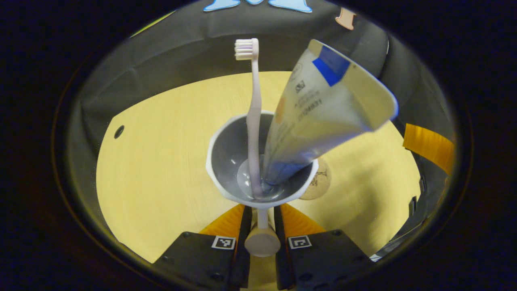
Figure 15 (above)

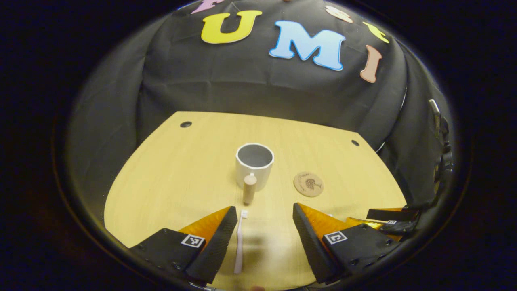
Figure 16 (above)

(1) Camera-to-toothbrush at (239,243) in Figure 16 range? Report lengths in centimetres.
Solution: 19.0
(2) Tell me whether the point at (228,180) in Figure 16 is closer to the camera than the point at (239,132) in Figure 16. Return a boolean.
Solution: true
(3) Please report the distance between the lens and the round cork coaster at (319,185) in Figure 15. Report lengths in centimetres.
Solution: 20.1
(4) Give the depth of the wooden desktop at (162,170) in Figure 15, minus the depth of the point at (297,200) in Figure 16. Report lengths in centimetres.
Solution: -10.5
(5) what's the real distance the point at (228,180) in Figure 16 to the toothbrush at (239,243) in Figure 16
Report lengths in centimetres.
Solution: 17.9
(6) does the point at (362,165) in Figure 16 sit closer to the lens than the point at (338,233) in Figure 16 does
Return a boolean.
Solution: false
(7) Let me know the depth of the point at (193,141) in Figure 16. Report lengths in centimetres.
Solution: 42.3
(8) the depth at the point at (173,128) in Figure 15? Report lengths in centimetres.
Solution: 24.3
